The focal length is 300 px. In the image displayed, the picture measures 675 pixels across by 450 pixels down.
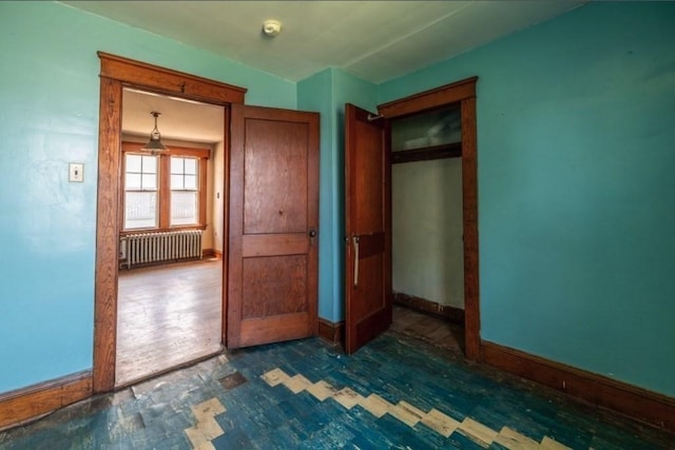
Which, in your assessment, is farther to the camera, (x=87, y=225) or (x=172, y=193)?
(x=172, y=193)

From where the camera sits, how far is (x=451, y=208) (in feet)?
11.2

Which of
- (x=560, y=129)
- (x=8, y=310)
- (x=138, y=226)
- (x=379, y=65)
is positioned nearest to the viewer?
(x=8, y=310)

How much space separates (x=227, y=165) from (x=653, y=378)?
10.8 ft

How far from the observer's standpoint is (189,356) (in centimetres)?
249

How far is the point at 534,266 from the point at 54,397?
130 inches

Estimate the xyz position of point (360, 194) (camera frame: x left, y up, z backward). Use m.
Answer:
(-0.20, 0.28, -2.68)

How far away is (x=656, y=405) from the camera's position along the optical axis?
5.64 ft

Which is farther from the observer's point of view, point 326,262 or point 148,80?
point 326,262

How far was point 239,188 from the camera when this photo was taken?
2.59 m

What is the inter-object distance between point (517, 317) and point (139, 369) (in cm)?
291

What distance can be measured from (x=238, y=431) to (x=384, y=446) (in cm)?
81

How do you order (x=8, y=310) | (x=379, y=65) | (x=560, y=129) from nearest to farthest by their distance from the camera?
(x=8, y=310)
(x=560, y=129)
(x=379, y=65)

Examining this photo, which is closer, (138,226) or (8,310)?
(8,310)

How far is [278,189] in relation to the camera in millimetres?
2748

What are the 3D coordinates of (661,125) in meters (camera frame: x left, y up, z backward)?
(-1.87, 0.57, -1.72)

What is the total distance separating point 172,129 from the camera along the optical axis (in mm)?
5430

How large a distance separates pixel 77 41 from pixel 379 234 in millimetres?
2643

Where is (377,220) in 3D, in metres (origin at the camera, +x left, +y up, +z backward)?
(-0.39, 0.04, -2.90)

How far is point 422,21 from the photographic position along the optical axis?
6.82 feet

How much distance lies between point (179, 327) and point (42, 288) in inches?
56.5

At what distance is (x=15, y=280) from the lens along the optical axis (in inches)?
69.1

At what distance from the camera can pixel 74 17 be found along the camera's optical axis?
1.91m
